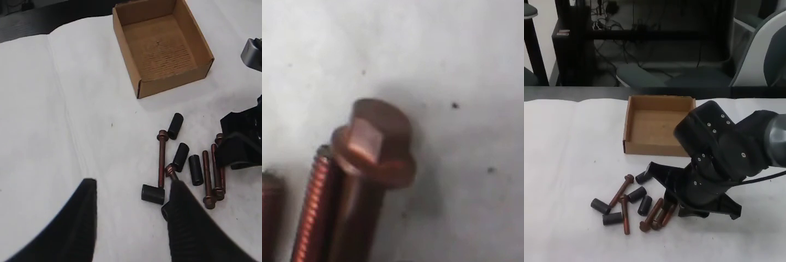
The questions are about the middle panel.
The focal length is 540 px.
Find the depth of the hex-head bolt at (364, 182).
10.3 cm.
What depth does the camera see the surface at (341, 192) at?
11.0 cm.
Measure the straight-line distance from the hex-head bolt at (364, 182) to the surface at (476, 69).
3.0 cm.
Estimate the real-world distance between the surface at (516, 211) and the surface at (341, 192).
3.4 cm.
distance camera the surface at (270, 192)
11.7 cm.
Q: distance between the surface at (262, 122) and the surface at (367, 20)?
3.4 cm.
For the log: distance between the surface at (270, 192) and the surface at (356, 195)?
2.3 cm.
